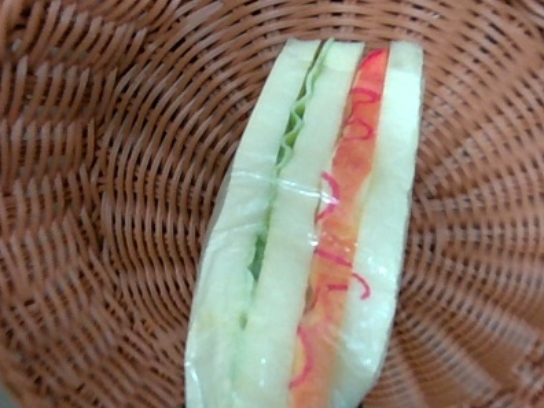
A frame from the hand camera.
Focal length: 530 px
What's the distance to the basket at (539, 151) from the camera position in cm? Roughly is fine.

20 cm

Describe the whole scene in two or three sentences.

A wrapped sandwich, possibly a toy one, lies in a brown woven basket. It has pale bread-like layers with a wavy green layer and an orange-red layer between them, and there are reddish-pink squiggles on the orange-red side. The clear wrapping catches the light in places.

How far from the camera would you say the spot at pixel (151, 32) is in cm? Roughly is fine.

22 cm

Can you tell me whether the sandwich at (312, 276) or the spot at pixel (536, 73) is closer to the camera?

The sandwich at (312, 276)

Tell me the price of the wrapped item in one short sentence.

I can't tell its price from the photo.

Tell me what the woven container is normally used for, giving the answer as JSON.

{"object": "woven basket", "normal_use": "holding or carrying items such as food"}

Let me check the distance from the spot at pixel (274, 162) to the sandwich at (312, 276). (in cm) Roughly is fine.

4 cm

